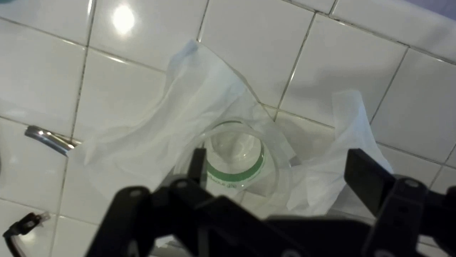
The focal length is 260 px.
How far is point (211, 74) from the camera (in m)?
0.289
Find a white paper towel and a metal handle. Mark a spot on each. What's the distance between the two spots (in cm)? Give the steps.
White paper towel: pixel (151, 134), depth ~ 30.7 cm
Metal handle: pixel (49, 139), depth ~ 31.2 cm
Difference across the image ~ 12.3 cm
Depth difference = 31.2 - 30.7 = 0.5 cm
Distance = sqrt(difference across the image**2 + depth difference**2) = sqrt(12.3**2 + 0.5**2) = 12.3 cm
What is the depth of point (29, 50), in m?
0.289
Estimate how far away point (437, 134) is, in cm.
31.4
